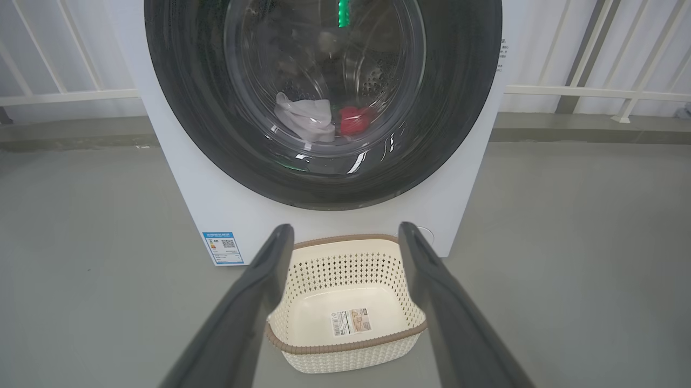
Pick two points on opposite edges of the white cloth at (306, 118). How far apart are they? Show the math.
Physical size: about 11.3 cm
Edges: (274, 113), (331, 122)
Apparent size = sqrt((331 - 274)^2 + (122 - 113)^2) = 58 px
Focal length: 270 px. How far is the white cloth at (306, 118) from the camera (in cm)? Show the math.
Distance from the camera = focal length * physical size / apparent size = 270 * 11.3 / 58 = 52.6 cm
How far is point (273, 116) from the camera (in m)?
0.507
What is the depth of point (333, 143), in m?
0.533
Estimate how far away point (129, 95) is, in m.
1.166
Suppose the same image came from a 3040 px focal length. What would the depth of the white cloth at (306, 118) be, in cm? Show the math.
Distance from the camera = focal length * physical size / apparent size = 3040 * 11.3 / 58 = 592.3 cm
